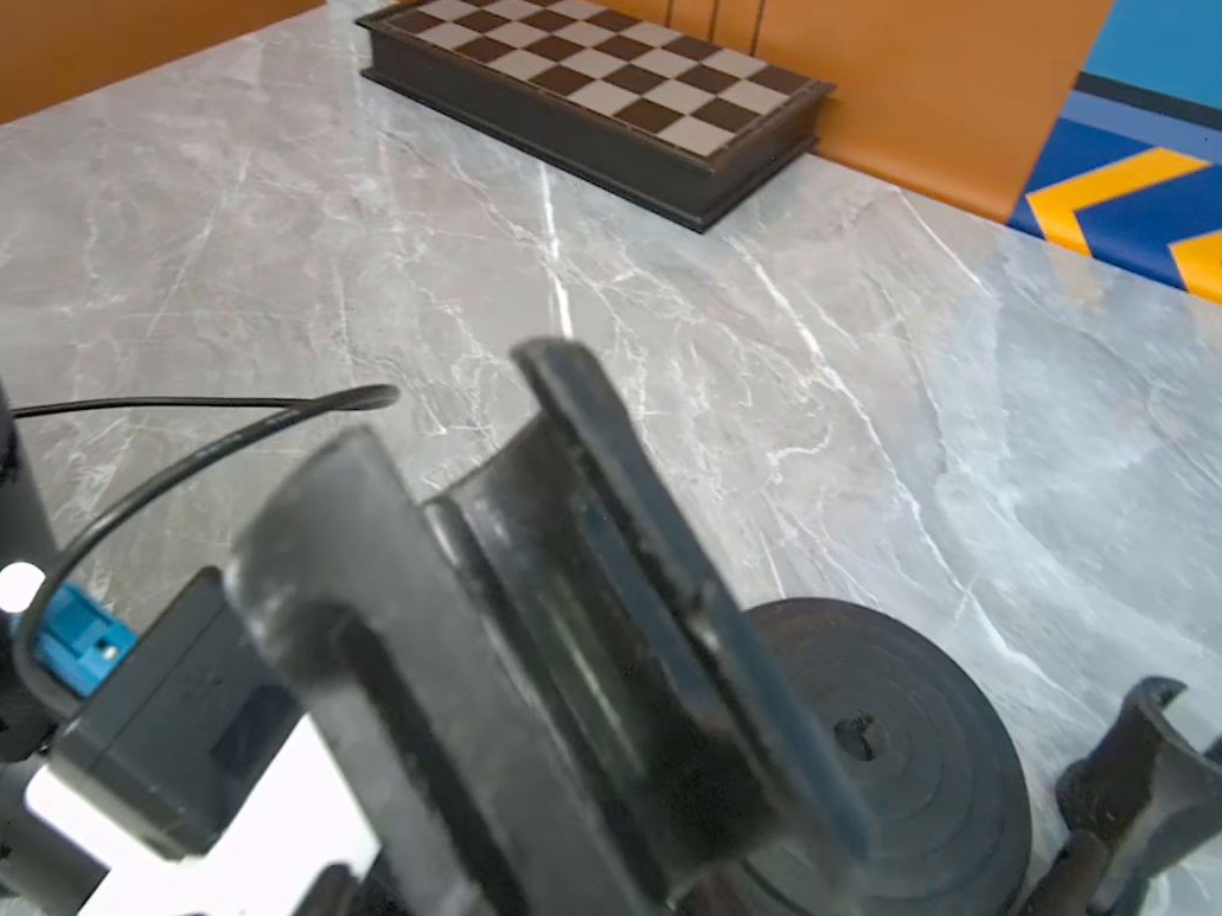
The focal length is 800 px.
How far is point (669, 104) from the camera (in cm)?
51.6
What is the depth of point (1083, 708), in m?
0.287
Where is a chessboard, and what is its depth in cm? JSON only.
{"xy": [716, 114], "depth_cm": 50.7}
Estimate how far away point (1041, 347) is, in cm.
42.2
